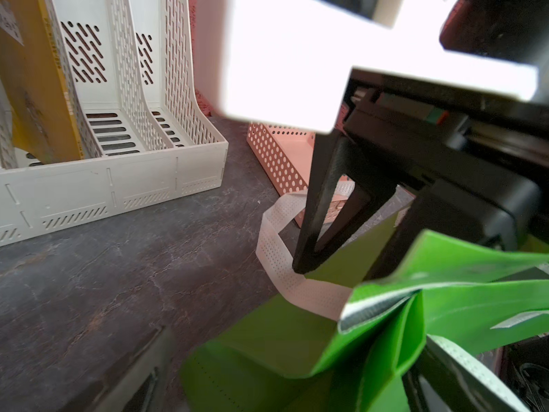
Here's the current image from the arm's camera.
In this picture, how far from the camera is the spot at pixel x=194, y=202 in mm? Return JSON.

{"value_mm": 387}

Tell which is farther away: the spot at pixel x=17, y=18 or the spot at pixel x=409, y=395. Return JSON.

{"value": "spot at pixel x=17, y=18"}

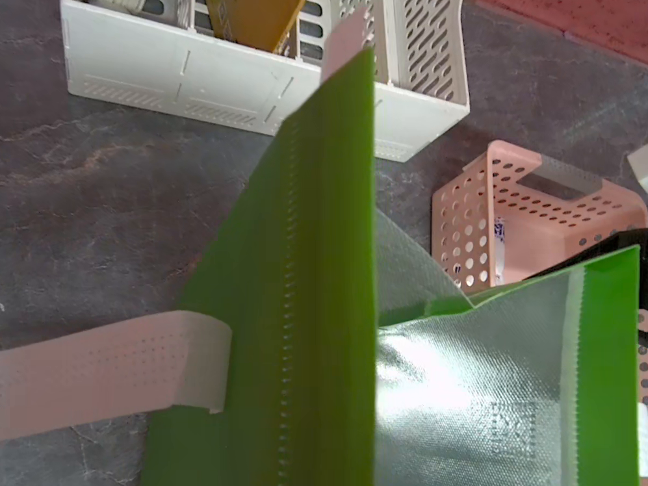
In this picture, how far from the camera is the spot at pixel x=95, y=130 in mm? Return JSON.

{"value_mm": 339}

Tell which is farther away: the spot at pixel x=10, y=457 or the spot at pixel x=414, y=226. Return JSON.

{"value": "spot at pixel x=414, y=226"}

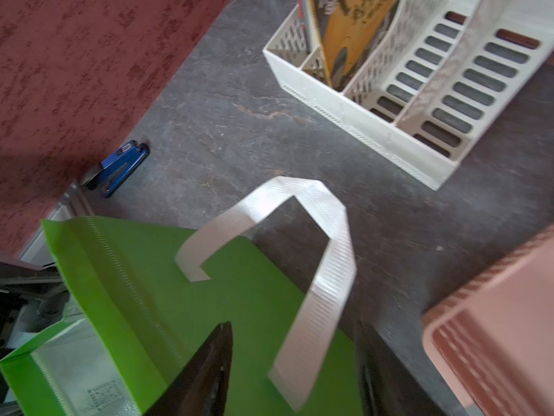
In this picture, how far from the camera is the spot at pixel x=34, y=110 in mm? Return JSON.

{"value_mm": 509}

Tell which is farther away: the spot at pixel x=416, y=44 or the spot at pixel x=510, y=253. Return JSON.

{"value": "spot at pixel x=416, y=44"}

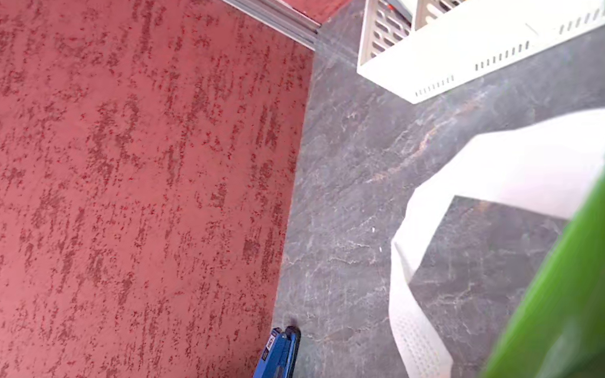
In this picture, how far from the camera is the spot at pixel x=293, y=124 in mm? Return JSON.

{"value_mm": 797}

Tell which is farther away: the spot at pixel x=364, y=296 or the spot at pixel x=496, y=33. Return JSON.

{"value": "spot at pixel x=364, y=296"}

